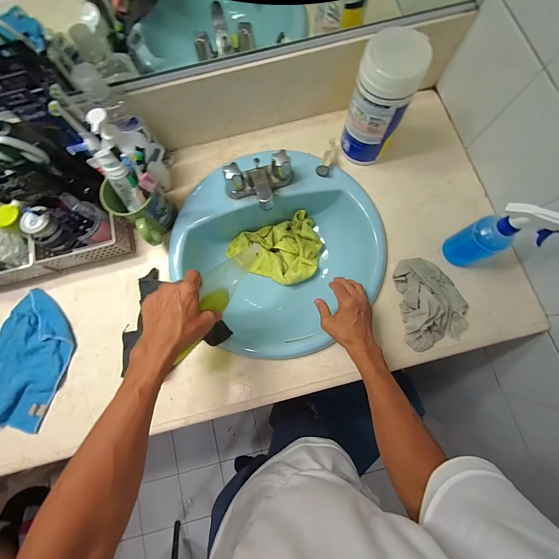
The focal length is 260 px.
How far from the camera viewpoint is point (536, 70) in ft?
1.40

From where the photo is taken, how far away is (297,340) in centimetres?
52.8

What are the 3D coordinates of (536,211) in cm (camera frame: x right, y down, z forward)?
(37.0, -9.8, 37.0)

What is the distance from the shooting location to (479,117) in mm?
555

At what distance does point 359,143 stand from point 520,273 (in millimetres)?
431

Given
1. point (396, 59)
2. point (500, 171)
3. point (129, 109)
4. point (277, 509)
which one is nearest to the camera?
point (277, 509)

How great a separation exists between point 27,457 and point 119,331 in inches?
11.30

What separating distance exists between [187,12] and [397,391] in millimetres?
1077

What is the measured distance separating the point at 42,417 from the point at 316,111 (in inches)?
35.02

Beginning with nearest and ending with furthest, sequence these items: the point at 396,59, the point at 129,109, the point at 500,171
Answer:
the point at 396,59 < the point at 129,109 < the point at 500,171

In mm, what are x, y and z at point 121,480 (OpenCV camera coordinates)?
(-160, 204, 261)

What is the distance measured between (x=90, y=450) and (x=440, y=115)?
2.950ft

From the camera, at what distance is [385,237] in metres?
0.56

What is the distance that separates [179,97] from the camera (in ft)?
1.71

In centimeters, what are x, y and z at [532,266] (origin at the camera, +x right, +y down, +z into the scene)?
(51.0, -2.5, 52.0)

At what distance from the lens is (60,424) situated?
52.1cm

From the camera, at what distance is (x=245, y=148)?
0.62m

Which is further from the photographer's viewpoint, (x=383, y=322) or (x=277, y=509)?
(x=383, y=322)

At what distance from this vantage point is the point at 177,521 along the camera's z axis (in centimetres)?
116.2

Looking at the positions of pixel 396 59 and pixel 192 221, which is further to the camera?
pixel 192 221

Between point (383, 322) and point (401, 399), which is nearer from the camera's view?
point (401, 399)

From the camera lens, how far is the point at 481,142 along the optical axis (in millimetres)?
565

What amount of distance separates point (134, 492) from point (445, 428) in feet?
3.86
